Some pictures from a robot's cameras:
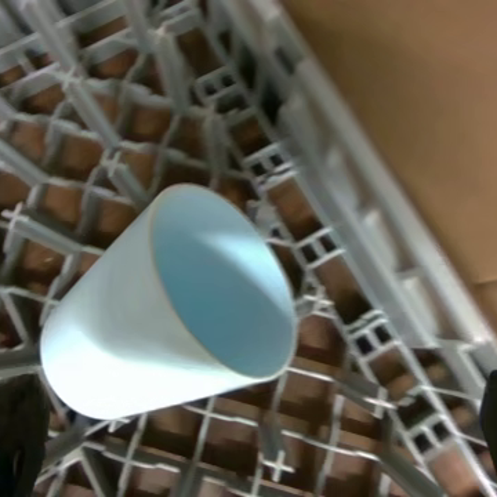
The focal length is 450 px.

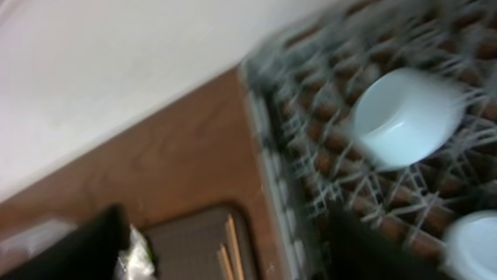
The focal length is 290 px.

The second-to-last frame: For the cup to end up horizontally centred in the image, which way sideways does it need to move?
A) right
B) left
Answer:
A
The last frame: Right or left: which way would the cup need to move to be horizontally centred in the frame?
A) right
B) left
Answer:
B
